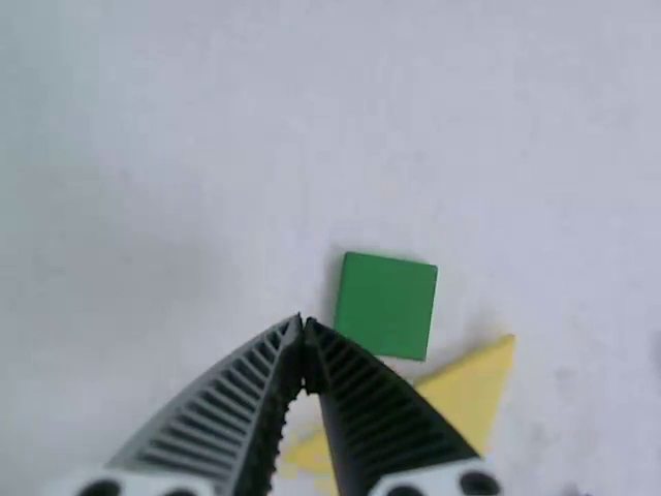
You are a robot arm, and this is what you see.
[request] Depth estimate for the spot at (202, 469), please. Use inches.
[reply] Around 3.2 inches.
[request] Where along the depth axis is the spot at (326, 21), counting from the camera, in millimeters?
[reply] Around 189 millimeters.
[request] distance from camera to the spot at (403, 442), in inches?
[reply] Around 3.5 inches.
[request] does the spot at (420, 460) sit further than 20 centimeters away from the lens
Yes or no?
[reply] No.
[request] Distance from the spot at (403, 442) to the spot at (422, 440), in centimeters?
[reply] Around 0.4 centimeters.
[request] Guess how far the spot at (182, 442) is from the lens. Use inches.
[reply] Around 3.4 inches.
